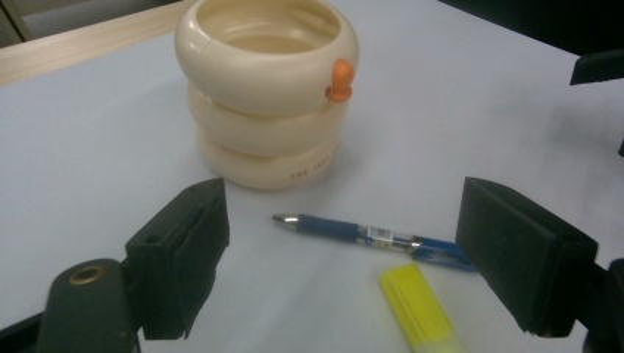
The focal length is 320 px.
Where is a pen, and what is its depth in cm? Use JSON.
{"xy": [439, 252], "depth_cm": 19.8}
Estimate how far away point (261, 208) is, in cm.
21.3
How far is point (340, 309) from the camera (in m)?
0.179
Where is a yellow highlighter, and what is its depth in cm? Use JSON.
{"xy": [427, 328], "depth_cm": 16.4}
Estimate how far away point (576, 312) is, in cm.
6.7
